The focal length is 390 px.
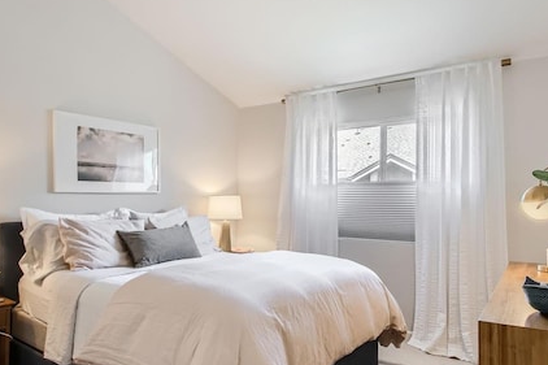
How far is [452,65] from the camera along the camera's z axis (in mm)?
3276

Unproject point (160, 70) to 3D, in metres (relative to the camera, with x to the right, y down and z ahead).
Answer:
(-1.12, -1.11, 4.04)

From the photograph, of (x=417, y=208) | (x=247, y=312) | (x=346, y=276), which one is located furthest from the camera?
(x=417, y=208)

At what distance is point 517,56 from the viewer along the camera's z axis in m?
3.04

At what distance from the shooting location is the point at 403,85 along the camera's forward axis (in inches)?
144

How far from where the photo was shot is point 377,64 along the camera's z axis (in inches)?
140

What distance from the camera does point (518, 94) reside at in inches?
120

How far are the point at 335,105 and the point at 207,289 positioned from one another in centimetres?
273

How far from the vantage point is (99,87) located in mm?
3549

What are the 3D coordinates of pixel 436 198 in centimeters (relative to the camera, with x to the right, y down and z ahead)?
(141, 14, 328)

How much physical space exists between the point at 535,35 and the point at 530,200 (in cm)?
154

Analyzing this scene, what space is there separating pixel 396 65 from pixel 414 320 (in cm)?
226

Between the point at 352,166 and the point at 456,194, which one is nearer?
the point at 456,194

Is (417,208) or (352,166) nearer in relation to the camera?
(417,208)

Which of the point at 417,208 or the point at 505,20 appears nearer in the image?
the point at 505,20

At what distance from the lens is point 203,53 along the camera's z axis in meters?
4.05

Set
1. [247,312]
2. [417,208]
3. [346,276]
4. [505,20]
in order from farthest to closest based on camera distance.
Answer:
[417,208] → [505,20] → [346,276] → [247,312]

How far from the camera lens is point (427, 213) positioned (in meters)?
3.31

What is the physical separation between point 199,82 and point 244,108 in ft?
2.15

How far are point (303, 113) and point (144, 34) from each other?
68.0 inches

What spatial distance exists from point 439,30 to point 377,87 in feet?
2.94

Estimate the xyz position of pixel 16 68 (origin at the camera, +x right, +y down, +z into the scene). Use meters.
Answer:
(-1.91, -0.84, 3.07)

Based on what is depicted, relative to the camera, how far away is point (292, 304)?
6.01ft
